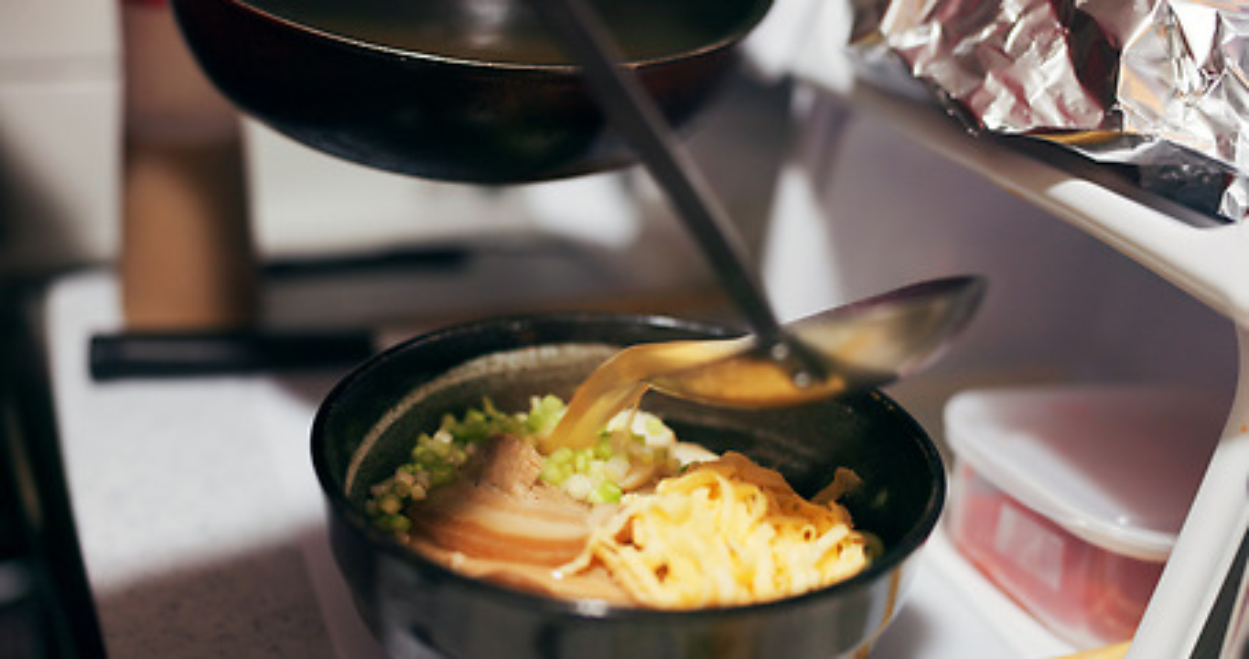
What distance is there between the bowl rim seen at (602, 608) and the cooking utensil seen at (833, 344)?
I get 9.4 cm.

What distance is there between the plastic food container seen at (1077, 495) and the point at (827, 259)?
I get 16.9 cm.

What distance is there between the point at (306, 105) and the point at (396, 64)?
I get 4.1 cm.

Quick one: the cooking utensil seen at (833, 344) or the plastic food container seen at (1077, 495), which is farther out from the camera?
The plastic food container is further away.

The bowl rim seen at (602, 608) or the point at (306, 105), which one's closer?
It looks like the bowl rim seen at (602, 608) is nearer.

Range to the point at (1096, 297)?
Roughly 72.3 cm.

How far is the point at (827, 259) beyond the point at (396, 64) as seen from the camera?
19.0 cm more distance.

